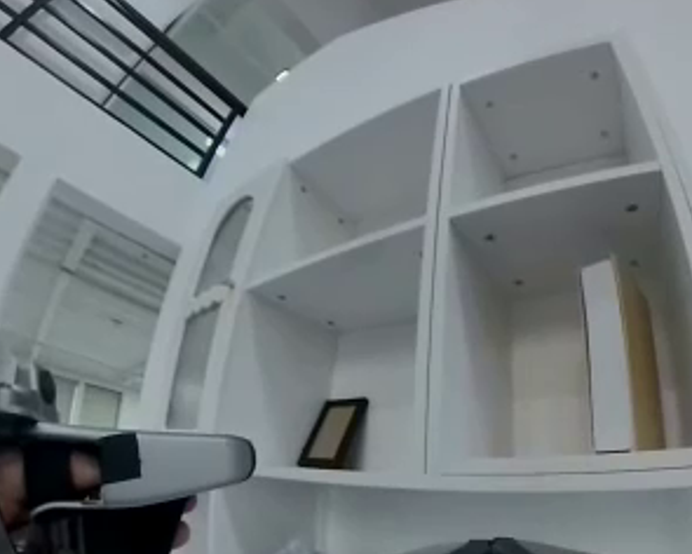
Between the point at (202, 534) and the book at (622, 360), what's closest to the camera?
Closer: the book at (622, 360)
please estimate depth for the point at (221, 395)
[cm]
Approximately 60.2 centimetres.
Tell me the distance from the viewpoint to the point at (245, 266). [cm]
72.0 centimetres or so.
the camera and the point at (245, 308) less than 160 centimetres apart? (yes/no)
Yes.
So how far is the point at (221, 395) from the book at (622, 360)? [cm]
About 59.3 centimetres, straight-line.
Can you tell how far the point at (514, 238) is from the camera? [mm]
It's 427 millimetres away.
